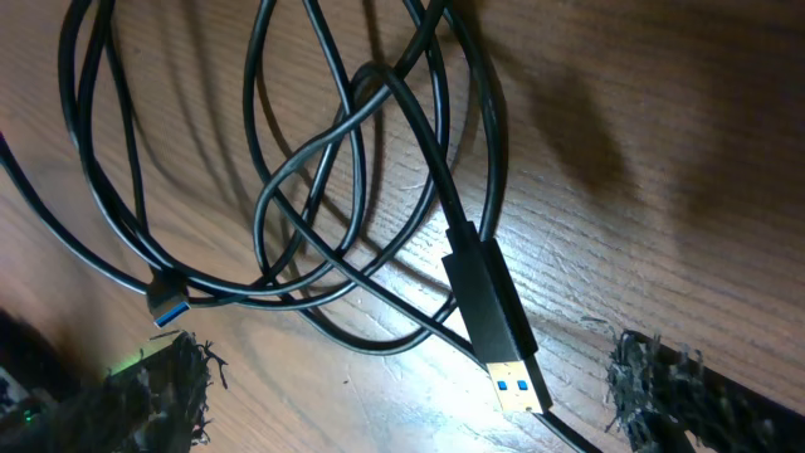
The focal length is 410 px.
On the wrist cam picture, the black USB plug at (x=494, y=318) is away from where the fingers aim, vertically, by 0.6 cm up.
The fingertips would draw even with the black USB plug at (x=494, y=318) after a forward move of 1.3 cm.
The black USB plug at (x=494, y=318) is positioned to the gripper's right.
